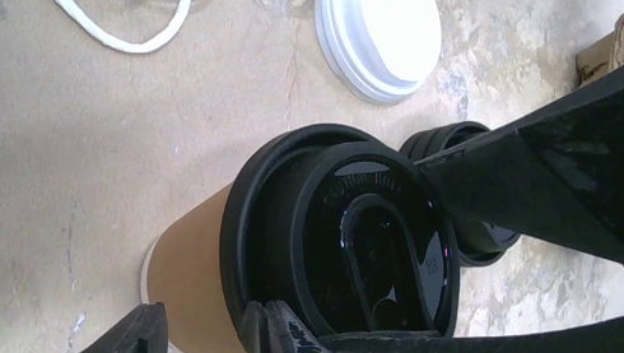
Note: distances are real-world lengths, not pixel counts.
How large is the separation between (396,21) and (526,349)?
10.48 inches

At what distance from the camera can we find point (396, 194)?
0.175 m

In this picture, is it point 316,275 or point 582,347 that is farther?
point 316,275

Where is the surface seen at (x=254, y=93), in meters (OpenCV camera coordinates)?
(-0.031, -0.042, 0.283)

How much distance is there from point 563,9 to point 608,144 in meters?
0.424

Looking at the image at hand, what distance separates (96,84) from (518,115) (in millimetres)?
339

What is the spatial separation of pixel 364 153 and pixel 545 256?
341 mm

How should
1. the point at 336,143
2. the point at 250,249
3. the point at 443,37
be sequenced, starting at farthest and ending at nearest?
1. the point at 443,37
2. the point at 336,143
3. the point at 250,249

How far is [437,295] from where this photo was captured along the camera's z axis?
0.180m

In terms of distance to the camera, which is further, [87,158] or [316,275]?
[87,158]

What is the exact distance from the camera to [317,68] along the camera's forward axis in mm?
315

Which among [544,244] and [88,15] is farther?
[544,244]

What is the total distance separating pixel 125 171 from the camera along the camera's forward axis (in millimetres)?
230

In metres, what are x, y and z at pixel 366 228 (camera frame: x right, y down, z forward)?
(0.015, 0.016, 0.164)

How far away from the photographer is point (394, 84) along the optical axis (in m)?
0.332

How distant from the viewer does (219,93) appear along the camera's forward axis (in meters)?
0.269

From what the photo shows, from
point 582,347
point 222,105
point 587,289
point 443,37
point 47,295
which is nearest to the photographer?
point 582,347

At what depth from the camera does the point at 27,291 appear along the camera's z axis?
7.72 inches

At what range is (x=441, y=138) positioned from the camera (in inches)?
13.14

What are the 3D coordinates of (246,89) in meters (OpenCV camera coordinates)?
(-0.034, -0.043, 0.280)

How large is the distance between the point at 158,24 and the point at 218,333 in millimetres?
151

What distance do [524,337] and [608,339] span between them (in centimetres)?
1.7

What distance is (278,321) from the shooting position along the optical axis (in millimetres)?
122
